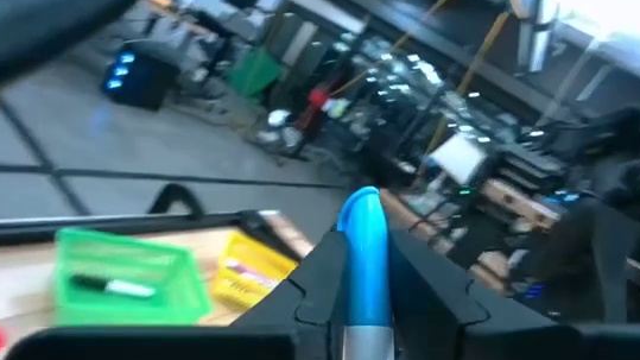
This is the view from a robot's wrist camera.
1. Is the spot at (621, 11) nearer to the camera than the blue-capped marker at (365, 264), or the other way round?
The blue-capped marker at (365, 264)
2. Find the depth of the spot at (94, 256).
0.45 meters
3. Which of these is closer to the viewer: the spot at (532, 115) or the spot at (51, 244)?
The spot at (51, 244)
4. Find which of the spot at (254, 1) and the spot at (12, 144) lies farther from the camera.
The spot at (254, 1)
